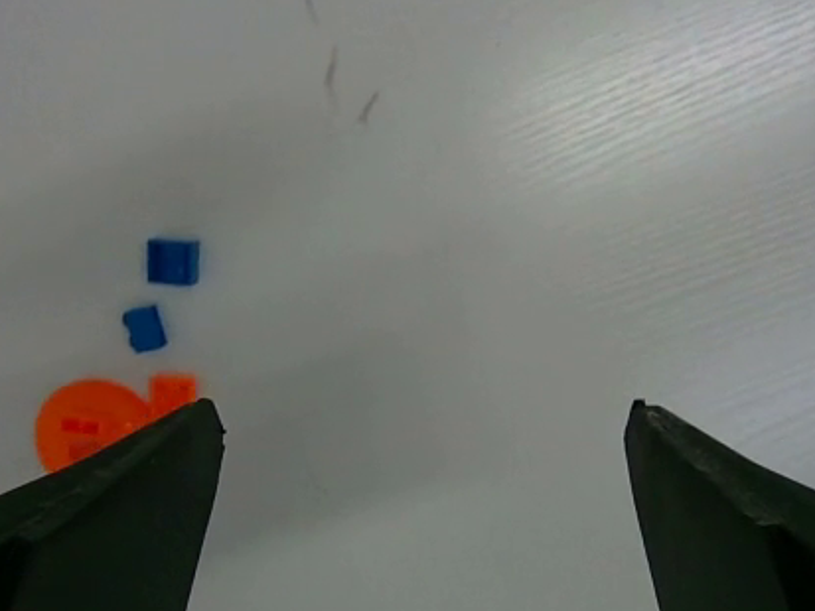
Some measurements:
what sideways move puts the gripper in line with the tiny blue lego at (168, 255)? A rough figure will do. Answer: 0.09 m left.
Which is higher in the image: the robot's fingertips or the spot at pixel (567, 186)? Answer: The spot at pixel (567, 186).
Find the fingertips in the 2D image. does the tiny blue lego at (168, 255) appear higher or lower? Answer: Higher.
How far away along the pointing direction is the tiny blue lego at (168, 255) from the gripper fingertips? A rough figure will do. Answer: 0.11 m.
